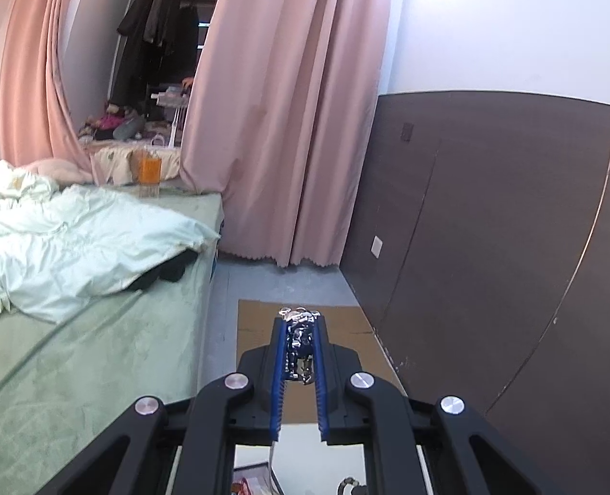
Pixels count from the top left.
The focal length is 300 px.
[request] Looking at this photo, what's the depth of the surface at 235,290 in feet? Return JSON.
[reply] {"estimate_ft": 5.3}
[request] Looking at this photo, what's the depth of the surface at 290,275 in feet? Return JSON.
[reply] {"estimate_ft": 6.2}
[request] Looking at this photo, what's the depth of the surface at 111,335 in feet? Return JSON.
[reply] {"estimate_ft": 1.8}
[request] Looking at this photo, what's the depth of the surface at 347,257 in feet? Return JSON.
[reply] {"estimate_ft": 6.4}
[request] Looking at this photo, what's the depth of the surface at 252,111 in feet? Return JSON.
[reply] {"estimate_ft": 4.8}
